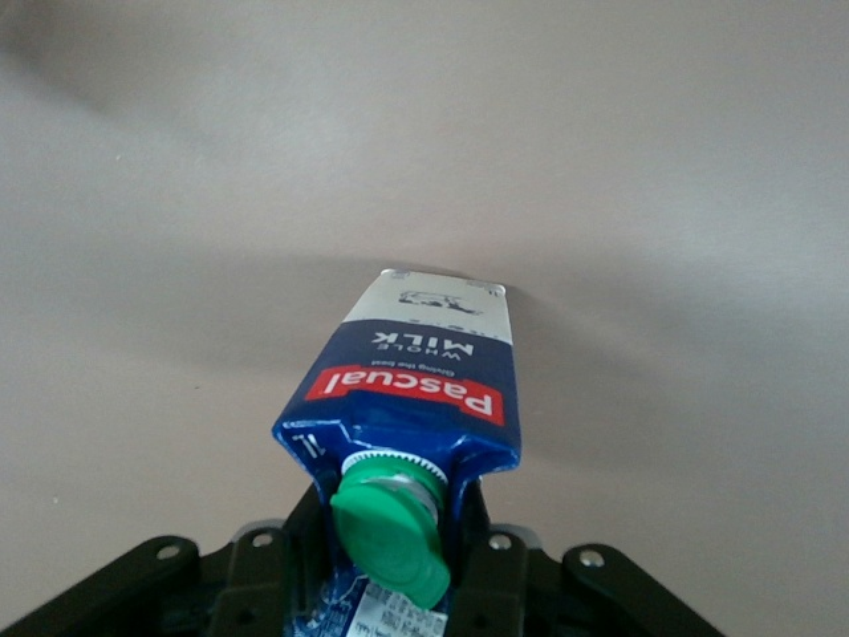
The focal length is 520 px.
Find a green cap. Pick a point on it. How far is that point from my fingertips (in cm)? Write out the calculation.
Where the fingertips would meet: at (396, 518), depth: about 16.4 cm
Green cap: at (391, 534), depth: about 11.9 cm
Ahead = object depth - fingertip depth = 11.9 - 16.4 = -4.5 cm
Right of the fingertips: about 0.2 cm
Down from the fingertips: about -1.4 cm
Straight-line distance = sqrt(ahead^2 + right^2 + down^2) = sqrt((-4.5)^2 + 0.2^2 + (-1.4)^2) = 4.7 cm
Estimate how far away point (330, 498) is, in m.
0.125
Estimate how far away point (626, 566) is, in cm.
10.8
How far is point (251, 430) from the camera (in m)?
0.370
